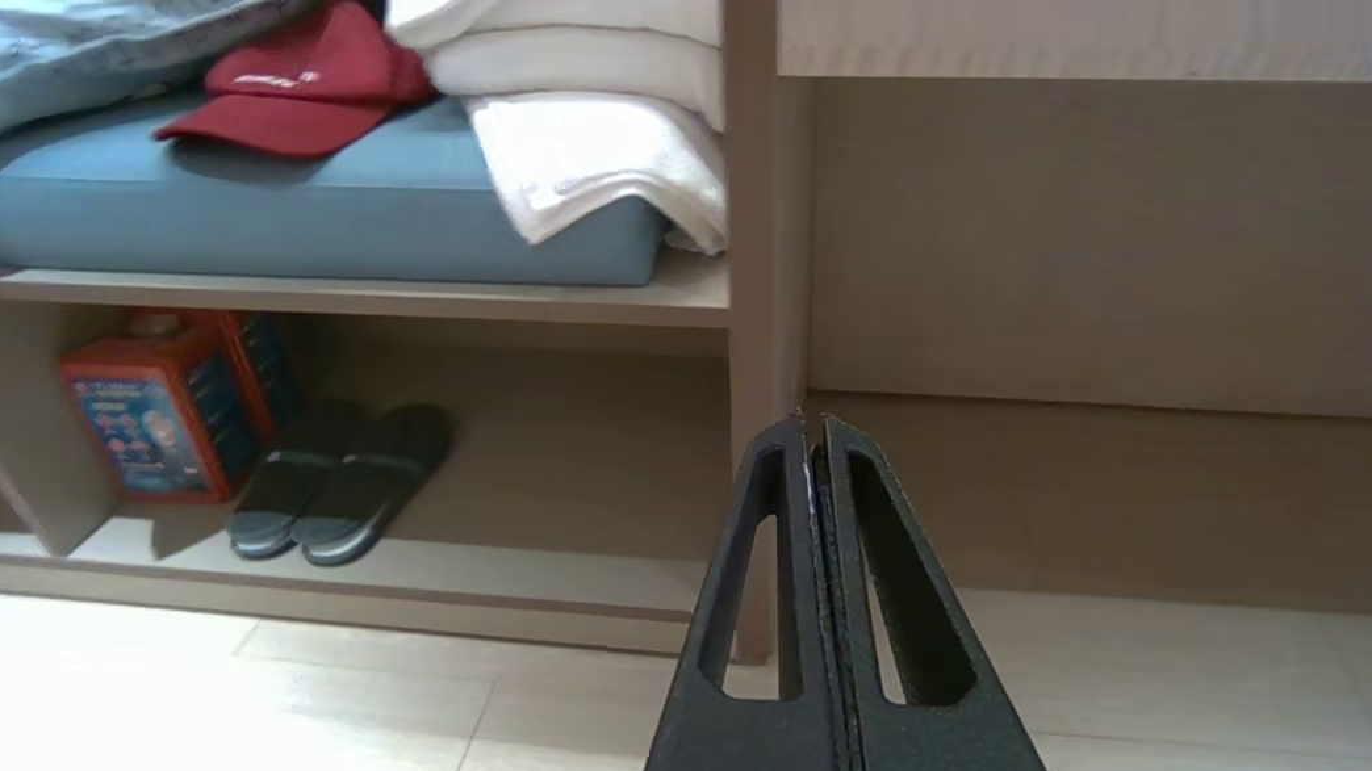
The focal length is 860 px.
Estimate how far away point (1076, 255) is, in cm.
113.6
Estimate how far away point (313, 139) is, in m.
0.685
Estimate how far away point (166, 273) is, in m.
0.737
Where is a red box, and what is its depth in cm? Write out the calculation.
Location: (151, 385)
Edge pixels: (135, 338), (192, 500)
Apparent size = √((192 − 135)² + (500 − 338)²) = 172 px
Physical size ≈ 20.0 cm
Depth = focal length × physical size ÷ apparent size = 860 × 20.0 ÷ 172 = 100.0 cm
